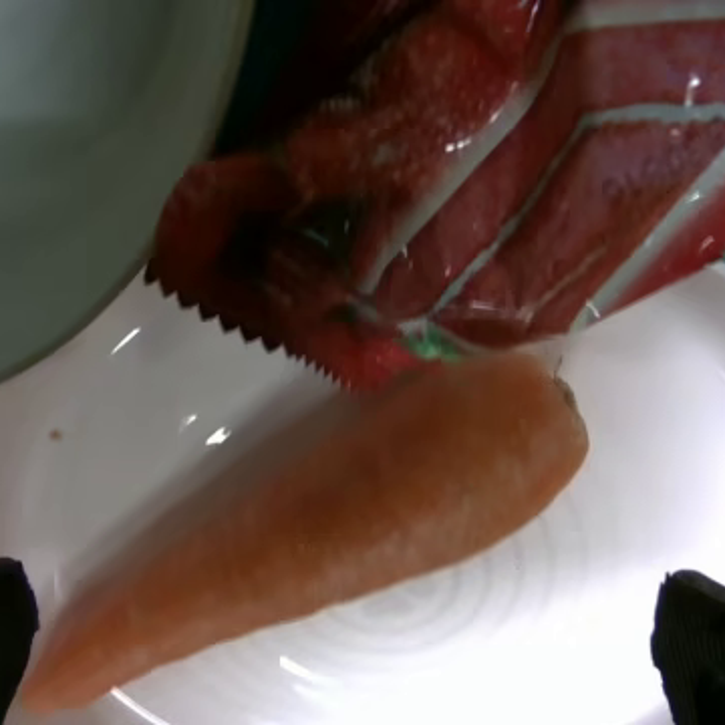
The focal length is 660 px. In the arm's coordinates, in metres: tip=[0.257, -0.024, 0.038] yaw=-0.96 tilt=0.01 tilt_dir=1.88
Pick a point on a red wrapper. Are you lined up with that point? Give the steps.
Red wrapper: at (552, 150)
Going straight down, the gripper lands at: (342, 523)
Gap right in the image ≈ 0.021 m
Gap up in the image ≈ 0.063 m
Image right, in the arm's axes = (cos(yaw), sin(yaw)) = (cos(-0.96), sin(-0.96)) = (0.574, -0.819)
Image up, in the arm's axes = (-sin(yaw), cos(yaw)) = (0.819, 0.574)
Move = gap right × image right + gap up × image up = 0.021 × (0.574, -0.819) + 0.063 × (0.819, 0.574) = (0.064, 0.019) m
New position = tip + move = (0.257, -0.024) + (0.064, 0.019) = (0.321, -0.005) m
Distance to move = √(0.064² + 0.019²) = 0.067 m
Lined up (within 0.02 m)? 0.067 ≥ 0.02, so no
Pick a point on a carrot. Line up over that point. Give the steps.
Carrot: at (427, 482)
Going straight down, the gripper lands at: (342, 523)
Gap right in the image ≈ 0.014 m
Gap up in the image ≈ 0.010 m
Image right, in the arm's axes = (cos(yaw), sin(yaw)) = (cos(-0.96), sin(-0.96)) = (0.574, -0.819)
Image up, in the arm's axes = (-sin(yaw), cos(yaw)) = (0.819, 0.574)
Move = gap right × image right + gap up × image up = 0.014 × (0.574, -0.819) + 0.010 × (0.819, 0.574) = (0.016, -0.006) m
New position = tip + move = (0.257, -0.024) + (0.016, -0.006) = (0.273, -0.030) m
Distance to move = √(0.016² + (-0.006)²) = 0.017 m
Lined up to begin with (within 0.02 m)? 0.017 < 0.02, so yes
